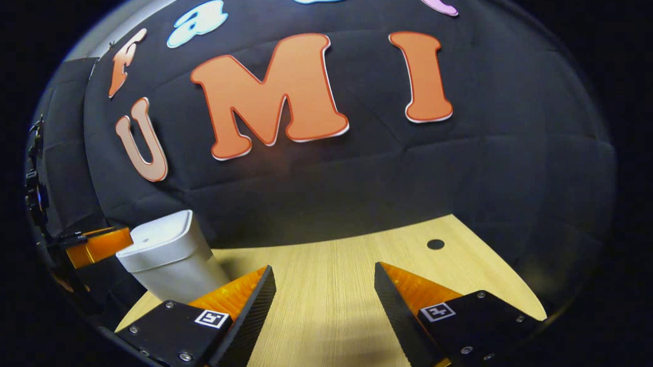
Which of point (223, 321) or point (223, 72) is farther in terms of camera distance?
point (223, 72)

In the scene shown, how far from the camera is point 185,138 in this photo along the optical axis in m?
0.430

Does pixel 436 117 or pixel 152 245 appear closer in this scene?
pixel 152 245

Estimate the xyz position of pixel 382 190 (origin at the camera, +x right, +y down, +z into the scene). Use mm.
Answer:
(148, 22, 514)

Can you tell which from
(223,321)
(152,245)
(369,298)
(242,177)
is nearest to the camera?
(223,321)

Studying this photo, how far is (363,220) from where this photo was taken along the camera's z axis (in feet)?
1.827

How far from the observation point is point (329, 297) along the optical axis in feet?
1.247

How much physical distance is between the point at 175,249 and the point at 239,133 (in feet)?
1.067

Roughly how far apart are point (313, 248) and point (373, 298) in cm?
26.5

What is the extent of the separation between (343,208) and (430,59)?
0.506 meters

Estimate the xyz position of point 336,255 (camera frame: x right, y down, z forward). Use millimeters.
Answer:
(28, 225, 519)

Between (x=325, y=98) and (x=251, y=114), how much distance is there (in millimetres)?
173

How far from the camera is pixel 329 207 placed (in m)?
0.537

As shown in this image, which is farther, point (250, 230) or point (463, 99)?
point (250, 230)

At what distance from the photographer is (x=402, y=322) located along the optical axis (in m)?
0.073

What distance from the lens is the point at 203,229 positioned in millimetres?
580

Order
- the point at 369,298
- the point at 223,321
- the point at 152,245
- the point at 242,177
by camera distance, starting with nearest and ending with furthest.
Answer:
the point at 223,321 → the point at 152,245 → the point at 369,298 → the point at 242,177

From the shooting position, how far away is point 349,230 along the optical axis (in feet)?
1.886

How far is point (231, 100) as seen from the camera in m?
0.392

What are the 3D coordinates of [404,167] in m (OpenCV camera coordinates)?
(0.201, -0.046, 0.484)

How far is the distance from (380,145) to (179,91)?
1.792 ft

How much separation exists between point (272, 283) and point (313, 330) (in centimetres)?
29.4

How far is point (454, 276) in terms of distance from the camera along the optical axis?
13.00 inches
